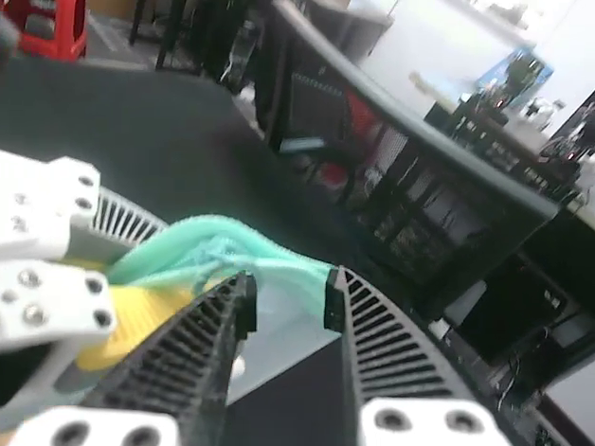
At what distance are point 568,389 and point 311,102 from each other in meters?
1.67

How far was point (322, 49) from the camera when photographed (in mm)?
613

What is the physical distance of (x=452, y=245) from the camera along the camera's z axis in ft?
2.23

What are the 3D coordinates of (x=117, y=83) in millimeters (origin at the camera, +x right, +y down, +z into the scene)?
(-265, -204, 628)

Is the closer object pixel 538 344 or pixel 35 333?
pixel 35 333

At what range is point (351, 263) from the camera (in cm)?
56.2

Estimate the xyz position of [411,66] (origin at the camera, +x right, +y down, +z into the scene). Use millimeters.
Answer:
(572, -784, 2165)

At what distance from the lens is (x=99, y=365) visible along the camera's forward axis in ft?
0.40

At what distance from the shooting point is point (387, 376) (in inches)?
3.58

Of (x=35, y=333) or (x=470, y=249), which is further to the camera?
(x=470, y=249)

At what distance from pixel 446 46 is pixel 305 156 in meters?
1.56

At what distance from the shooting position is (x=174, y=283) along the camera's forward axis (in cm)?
15.1

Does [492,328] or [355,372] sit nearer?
[355,372]

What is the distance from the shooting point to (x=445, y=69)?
205.8cm

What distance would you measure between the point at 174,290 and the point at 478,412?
106 mm

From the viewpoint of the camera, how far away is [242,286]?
12.3cm

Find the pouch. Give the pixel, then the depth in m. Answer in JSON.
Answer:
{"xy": [212, 242], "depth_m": 0.156}

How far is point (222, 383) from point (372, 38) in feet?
7.88
